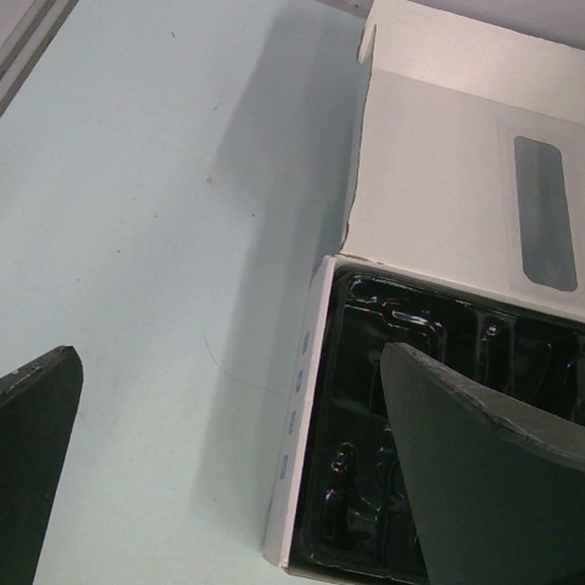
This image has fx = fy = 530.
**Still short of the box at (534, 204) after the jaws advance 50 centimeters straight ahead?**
No.

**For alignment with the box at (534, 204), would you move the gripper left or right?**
Right.

